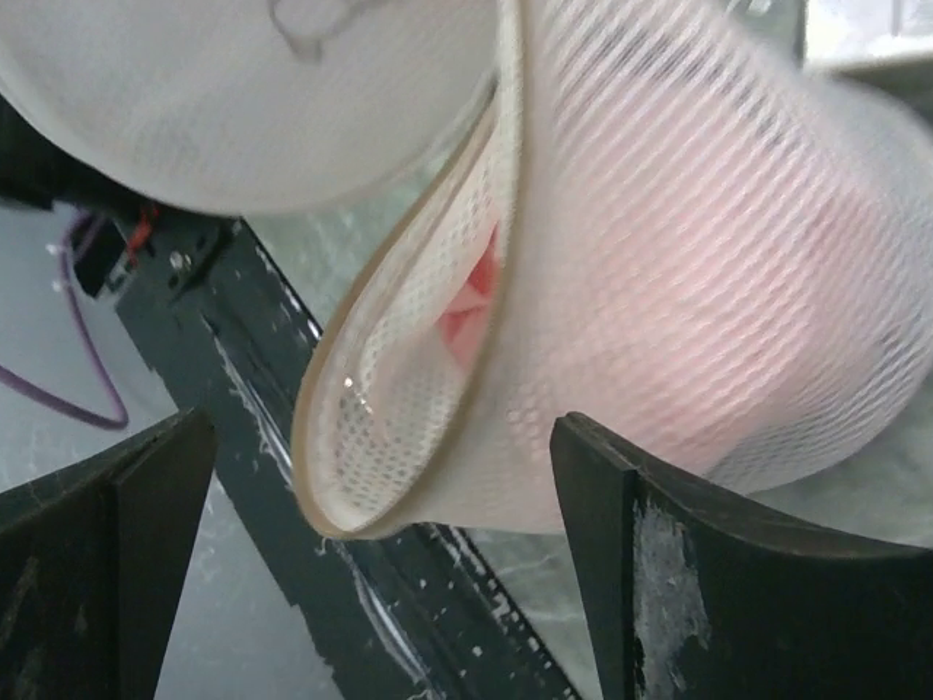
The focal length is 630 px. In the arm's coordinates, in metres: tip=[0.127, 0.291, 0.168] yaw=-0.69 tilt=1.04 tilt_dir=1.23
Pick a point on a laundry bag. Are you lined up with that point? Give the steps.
Laundry bag: at (666, 266)
Where the gripper would land, going straight down: (577, 411)
Gap right in the image ≈ 0.060 m
Gap up in the image ≈ 0.038 m
Image right, in the arm's axes = (cos(yaw), sin(yaw)) = (cos(-0.69), sin(-0.69)) = (0.771, -0.637)
Image up, in the arm's axes = (-sin(yaw), cos(yaw)) = (0.637, 0.771)
Move = gap right × image right + gap up × image up = 0.060 × (0.771, -0.637) + 0.038 × (0.637, 0.771) = (0.070, -0.009) m
New position = tip + move = (0.127, 0.291) + (0.070, -0.009) = (0.197, 0.282) m
Distance to move = √(0.070² + (-0.009)²) = 0.071 m
Lined up (within 0.02 m)? 0.071 ≥ 0.02, so no
